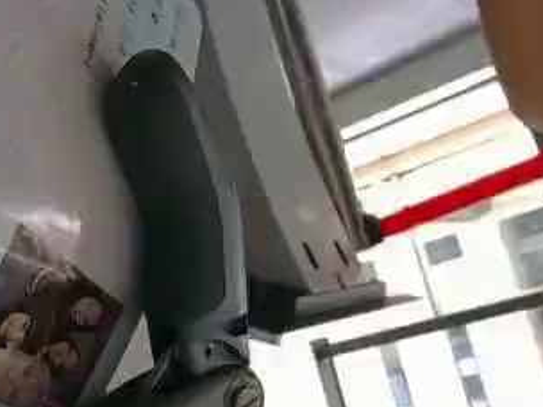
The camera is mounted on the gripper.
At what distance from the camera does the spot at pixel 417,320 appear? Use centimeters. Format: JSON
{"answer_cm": 396.1}

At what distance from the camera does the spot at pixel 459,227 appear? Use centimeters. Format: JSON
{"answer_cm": 389.8}

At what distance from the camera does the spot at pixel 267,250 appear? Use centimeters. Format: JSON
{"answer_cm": 123.6}

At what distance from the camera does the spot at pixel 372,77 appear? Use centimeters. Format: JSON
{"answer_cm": 394.3}

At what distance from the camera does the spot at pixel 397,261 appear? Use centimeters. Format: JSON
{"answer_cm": 405.2}

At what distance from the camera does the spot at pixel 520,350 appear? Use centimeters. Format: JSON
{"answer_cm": 368.2}

